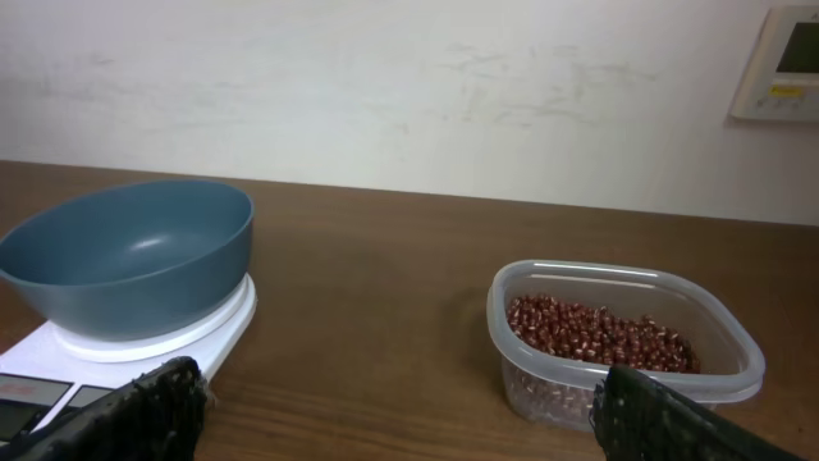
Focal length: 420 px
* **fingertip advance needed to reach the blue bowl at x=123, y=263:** 24.9 cm
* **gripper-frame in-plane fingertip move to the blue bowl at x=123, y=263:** 25.4 cm left / 10.9 cm down
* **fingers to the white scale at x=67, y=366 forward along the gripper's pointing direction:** 15.2 cm
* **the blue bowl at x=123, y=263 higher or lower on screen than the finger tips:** higher
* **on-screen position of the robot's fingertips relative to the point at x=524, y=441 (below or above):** above
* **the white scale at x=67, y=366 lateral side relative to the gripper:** left
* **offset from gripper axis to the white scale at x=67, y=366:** 24.2 cm left / 13.9 cm down
